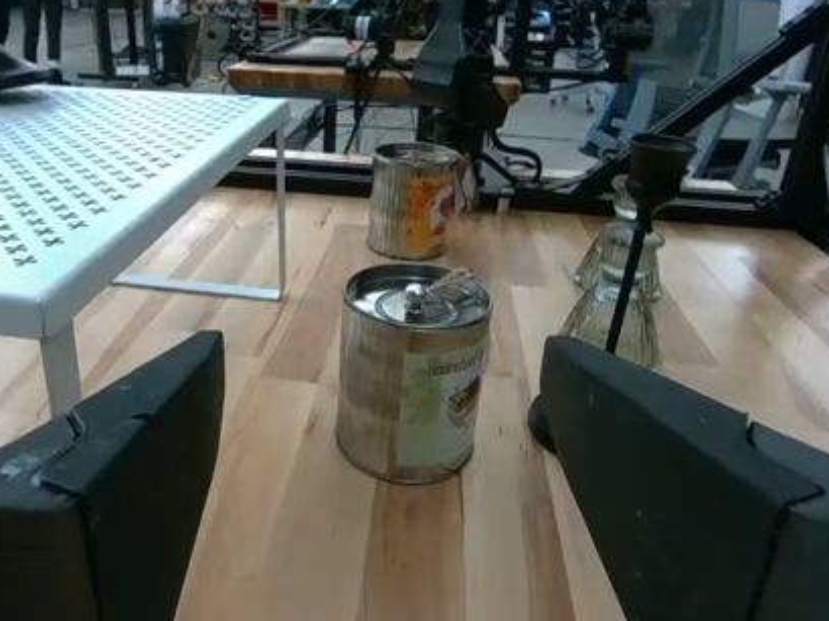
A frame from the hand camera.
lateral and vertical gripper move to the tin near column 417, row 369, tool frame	29 mm to the right / 95 mm down
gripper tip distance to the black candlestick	255 mm
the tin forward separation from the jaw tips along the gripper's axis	174 mm
